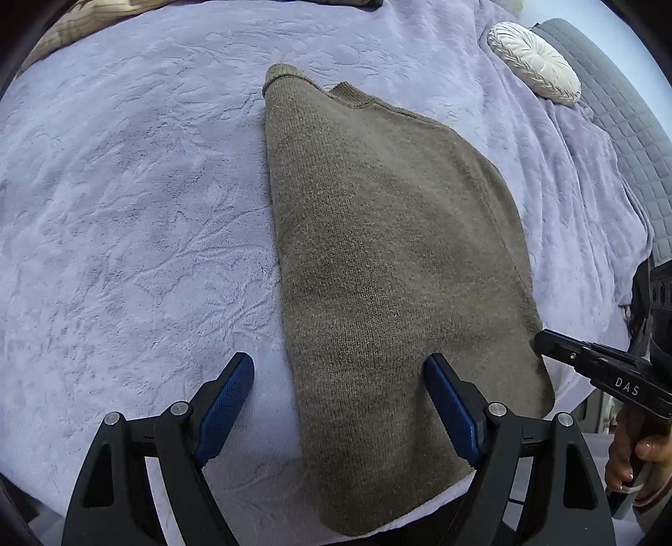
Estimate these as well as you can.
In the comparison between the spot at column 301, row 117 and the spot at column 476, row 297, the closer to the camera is the spot at column 301, row 117.
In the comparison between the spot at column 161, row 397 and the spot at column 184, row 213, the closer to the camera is the spot at column 161, row 397.
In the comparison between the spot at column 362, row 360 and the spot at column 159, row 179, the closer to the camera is the spot at column 362, row 360.
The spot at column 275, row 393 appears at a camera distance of 13.1 cm.
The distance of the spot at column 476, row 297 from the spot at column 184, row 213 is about 19.5 cm.
